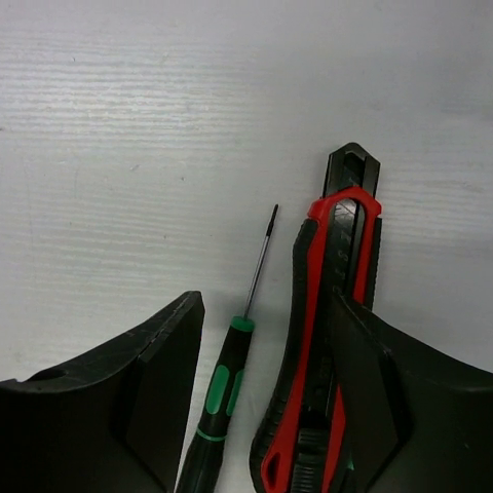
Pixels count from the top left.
Which direction, left or right, must x grow across the image so that the red knife at <321, 309> gets a smaller x than the thin screwdriver at <219, 394>?
=> left
Taking image rows numbered from the top, is the row of the thin screwdriver at <219, 394> minus the row of the red knife at <321, 309> negative or positive?
=> positive
If a cloth were dragged sideways across the view toward the left, which would be the final one it met, the red knife at <321, 309> or the thin screwdriver at <219, 394>?
=> the thin screwdriver
